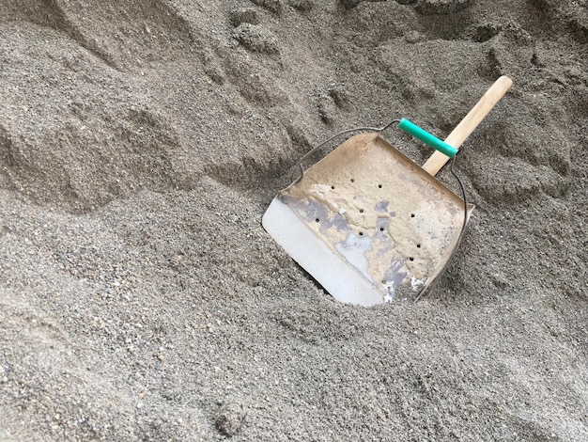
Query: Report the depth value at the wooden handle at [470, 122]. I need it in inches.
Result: Looks like 57.9 inches.
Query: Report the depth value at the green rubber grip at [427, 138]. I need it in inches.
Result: Looks like 54.9 inches.
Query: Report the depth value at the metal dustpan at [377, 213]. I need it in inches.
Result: Looks like 57.0 inches.
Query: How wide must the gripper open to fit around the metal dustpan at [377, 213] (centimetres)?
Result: Somewhere near 27.6 centimetres.
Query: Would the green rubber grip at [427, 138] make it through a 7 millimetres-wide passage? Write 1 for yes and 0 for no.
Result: 0
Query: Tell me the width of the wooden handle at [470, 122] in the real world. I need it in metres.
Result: Around 0.025 metres, I'd say.
